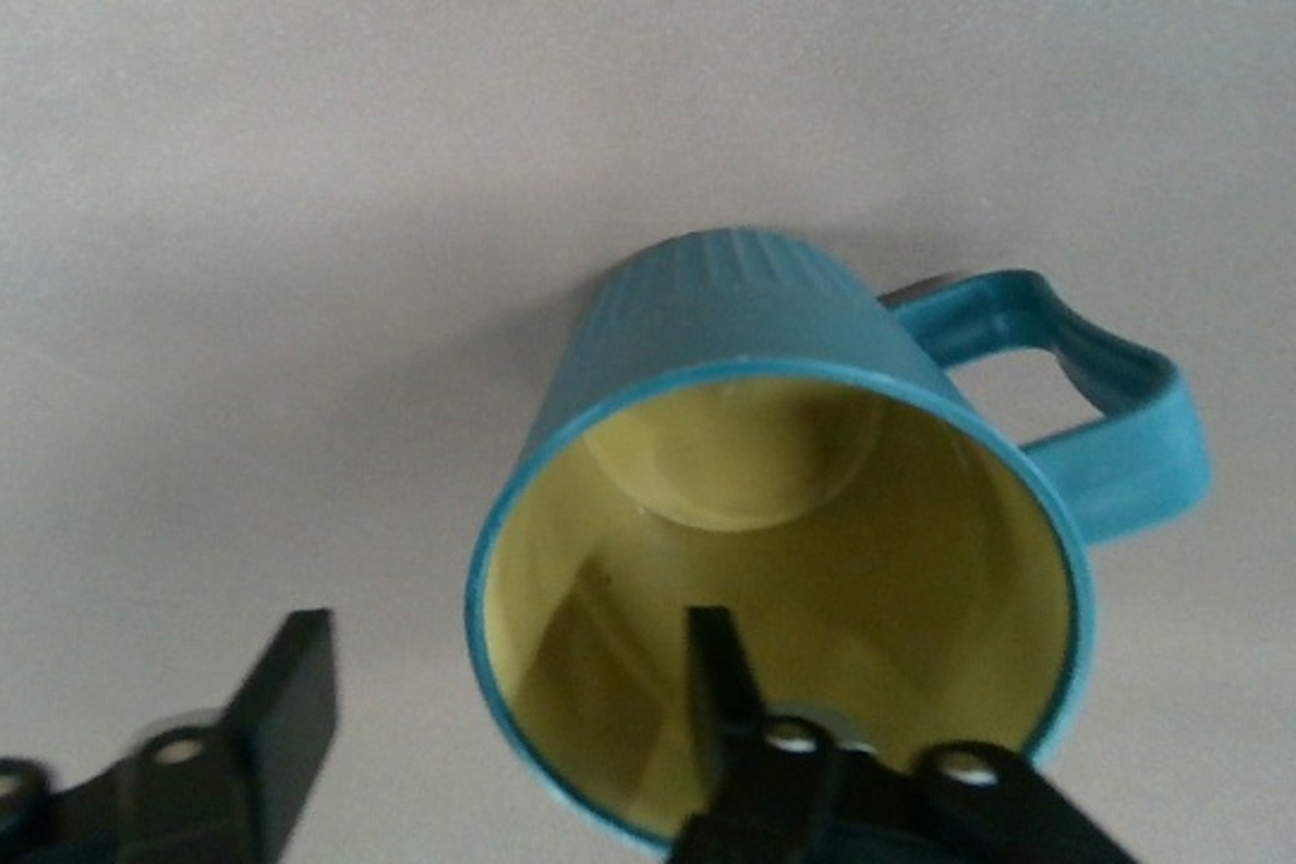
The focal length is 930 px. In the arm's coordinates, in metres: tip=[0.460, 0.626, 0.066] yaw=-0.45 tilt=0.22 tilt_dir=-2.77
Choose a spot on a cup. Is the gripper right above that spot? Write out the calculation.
Cup: pixel (806, 525)
Going straight down, the gripper lands at: (561, 488)
Gap right in the image: about 0.056 m
Gap up in the image: about 0.001 m
Image right, in the arm's axes = (cos(yaw), sin(yaw)) = (cos(-0.45), sin(-0.45)) = (0.900, -0.435)
Image up, in the arm's axes = (-sin(yaw), cos(yaw)) = (0.435, 0.900)
Move = gap right * image right + gap up * image up = 0.056 * (0.900, -0.435) + 0.001 * (0.435, 0.900) = (0.051, -0.023) m
Goal = tip + move = (0.460, 0.626) + (0.051, -0.023) = (0.511, 0.603) m
Length of the move = sqrt(0.051^2 + (-0.023)^2) = 0.056 m
Lined up (within 0.02 m)? 0.056 >= 0.02, so no
